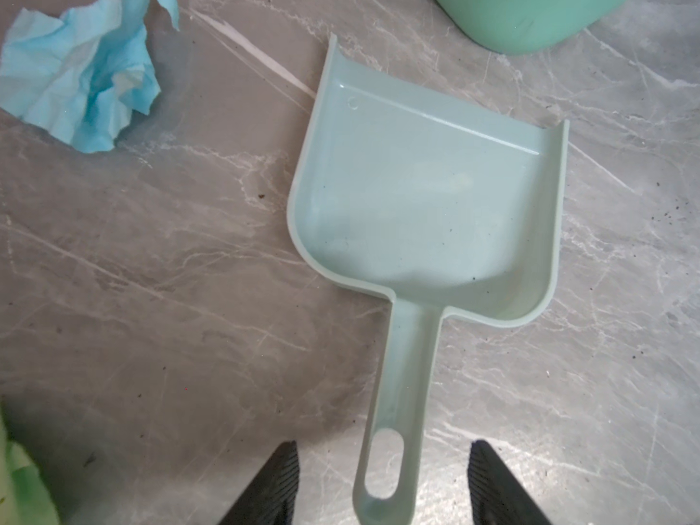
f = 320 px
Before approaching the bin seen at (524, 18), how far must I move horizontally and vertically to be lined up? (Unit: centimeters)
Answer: 6.9 cm right, 12.1 cm up
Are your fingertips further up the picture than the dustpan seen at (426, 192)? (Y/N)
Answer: N
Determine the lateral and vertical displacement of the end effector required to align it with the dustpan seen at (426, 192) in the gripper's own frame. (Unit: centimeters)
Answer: 2.3 cm right, 4.9 cm up
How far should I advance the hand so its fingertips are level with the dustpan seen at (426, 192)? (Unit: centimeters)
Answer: approximately 10.5 cm
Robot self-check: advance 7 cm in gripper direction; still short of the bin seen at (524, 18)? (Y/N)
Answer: Y
